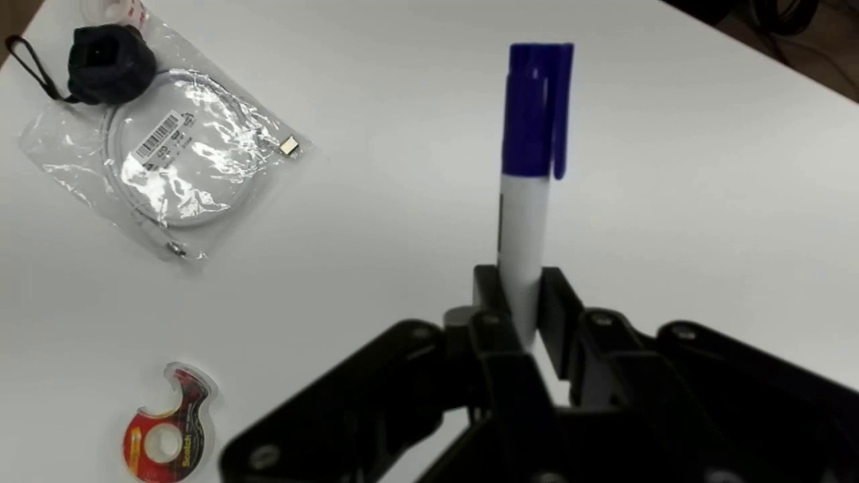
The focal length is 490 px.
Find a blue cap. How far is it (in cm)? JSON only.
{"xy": [541, 61], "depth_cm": 13.6}
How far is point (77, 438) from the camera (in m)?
0.397
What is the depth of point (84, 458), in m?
0.396
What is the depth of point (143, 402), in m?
0.399
